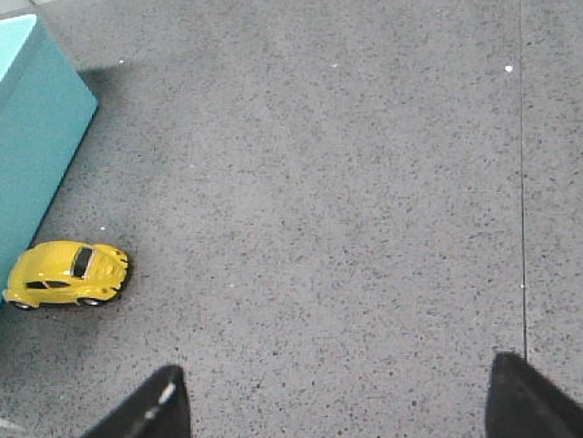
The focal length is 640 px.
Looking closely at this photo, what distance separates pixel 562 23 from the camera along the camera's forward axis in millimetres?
475

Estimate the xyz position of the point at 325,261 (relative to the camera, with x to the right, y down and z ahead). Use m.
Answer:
(0.024, 0.029, 0.443)

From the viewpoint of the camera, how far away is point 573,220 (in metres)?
0.39

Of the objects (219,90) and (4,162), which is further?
(219,90)

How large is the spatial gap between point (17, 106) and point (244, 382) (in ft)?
1.03

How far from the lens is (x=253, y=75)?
58.7 centimetres

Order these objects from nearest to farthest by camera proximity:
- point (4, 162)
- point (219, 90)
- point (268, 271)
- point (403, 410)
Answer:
point (403, 410), point (268, 271), point (4, 162), point (219, 90)

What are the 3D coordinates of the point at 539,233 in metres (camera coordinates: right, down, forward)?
(0.155, 0.009, 0.390)

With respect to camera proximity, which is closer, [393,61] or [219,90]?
[393,61]

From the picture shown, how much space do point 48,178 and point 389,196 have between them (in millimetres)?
317

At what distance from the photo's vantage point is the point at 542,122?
434 millimetres

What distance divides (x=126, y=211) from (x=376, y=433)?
0.30 m

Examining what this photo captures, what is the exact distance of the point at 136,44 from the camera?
0.69 meters

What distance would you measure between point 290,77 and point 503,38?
7.15 inches

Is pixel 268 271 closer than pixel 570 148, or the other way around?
pixel 570 148

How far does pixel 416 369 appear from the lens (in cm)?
37.4

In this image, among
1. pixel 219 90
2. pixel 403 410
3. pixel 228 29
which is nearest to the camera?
pixel 403 410

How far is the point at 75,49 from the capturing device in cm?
73.1

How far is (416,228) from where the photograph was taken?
16.84 inches

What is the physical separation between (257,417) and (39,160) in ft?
1.05

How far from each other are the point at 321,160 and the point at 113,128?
0.768ft

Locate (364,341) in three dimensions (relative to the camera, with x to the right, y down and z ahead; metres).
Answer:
(0.046, 0.077, 0.397)

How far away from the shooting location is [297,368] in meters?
0.41
